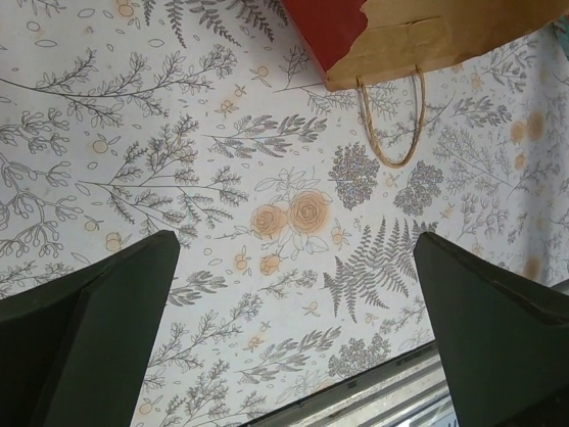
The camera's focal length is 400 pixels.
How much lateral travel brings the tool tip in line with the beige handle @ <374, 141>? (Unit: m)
0.071 m right
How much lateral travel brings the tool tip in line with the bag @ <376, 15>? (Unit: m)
0.071 m right
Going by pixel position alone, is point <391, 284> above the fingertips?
No
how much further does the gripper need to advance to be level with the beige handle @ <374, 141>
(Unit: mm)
Approximately 196 mm
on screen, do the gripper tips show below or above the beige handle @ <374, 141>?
Below
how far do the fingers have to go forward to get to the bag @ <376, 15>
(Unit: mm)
Approximately 278 mm
